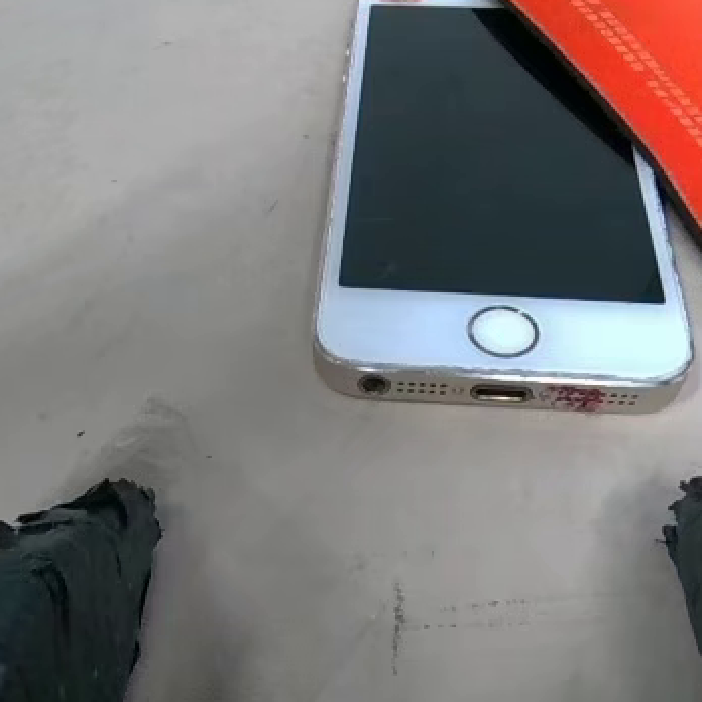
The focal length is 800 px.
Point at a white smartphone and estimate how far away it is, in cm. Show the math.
Location: (497, 267)
Endpoints: (333, 181), (659, 198)
Span in the image = √((659 − 333)² + (198 − 181)²) = 326 px
Actual span ≈ 5.6 cm
Distance = focal length × actual span / span in the image = 800 × 5.6 / 326 = 13.7 cm
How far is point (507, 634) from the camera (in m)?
0.100
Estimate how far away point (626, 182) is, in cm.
13.8
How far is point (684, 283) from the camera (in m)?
0.134
